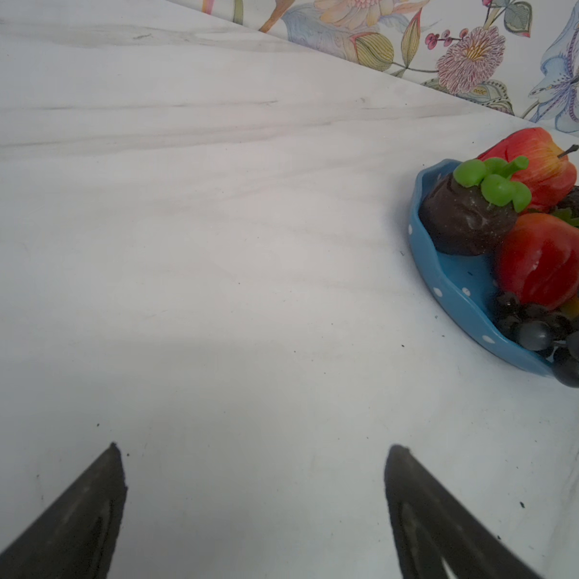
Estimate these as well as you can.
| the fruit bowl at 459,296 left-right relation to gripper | right |
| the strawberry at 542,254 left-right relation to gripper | right |
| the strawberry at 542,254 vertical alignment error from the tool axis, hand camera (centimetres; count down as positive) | -0.6 |
